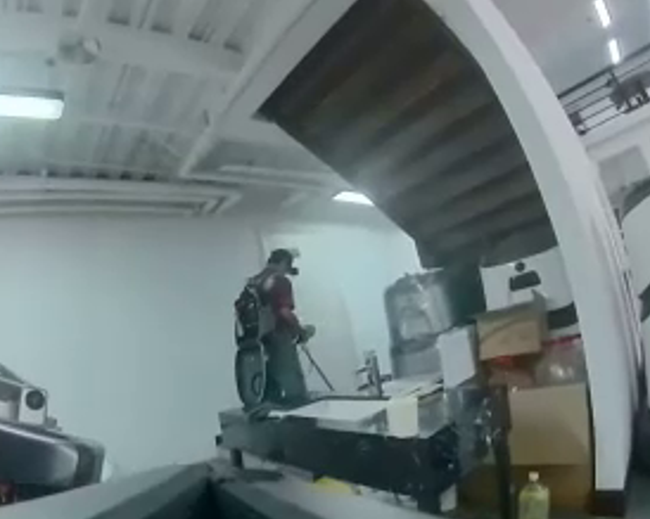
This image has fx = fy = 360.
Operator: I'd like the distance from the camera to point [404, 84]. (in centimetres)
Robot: Roughly 222.8 cm
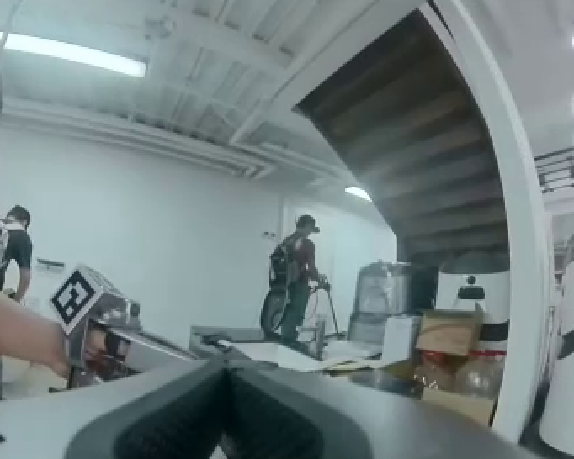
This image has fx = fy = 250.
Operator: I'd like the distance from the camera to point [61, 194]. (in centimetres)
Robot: Roughly 194.5 cm
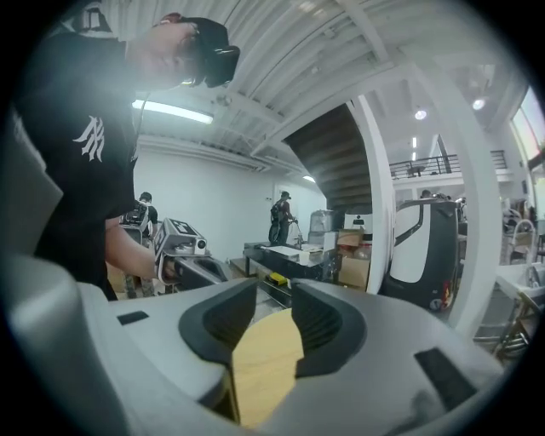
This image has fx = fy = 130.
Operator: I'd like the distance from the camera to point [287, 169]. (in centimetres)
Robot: Roughly 352.6 cm
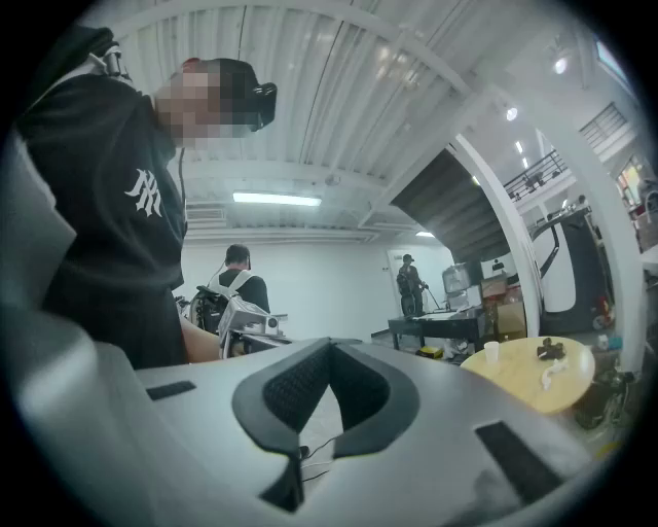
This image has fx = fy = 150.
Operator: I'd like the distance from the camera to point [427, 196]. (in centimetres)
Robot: Roughly 221.6 cm
